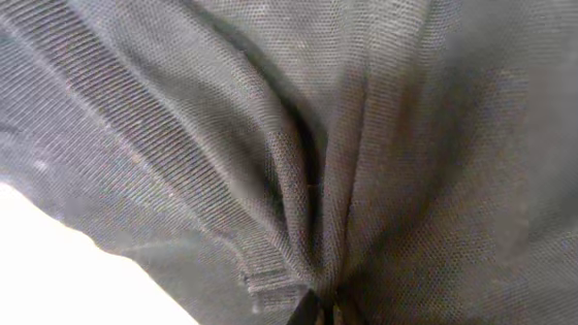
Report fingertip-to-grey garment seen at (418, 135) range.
~54 millimetres.

